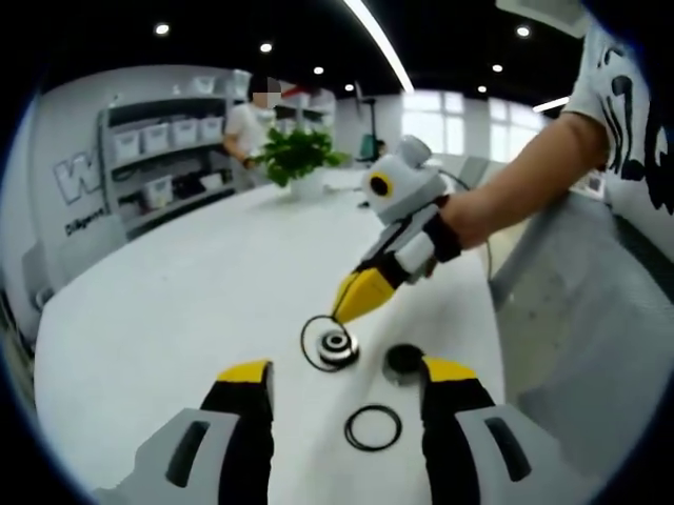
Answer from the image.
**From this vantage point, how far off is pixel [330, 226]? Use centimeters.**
about 57.1 cm

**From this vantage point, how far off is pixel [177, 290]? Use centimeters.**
about 32.9 cm

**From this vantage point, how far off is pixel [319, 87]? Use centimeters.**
about 362.4 cm

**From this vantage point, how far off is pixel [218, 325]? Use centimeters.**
about 25.8 cm

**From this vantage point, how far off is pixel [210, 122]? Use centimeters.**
about 169.3 cm

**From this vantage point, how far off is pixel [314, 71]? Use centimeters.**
about 350.0 cm

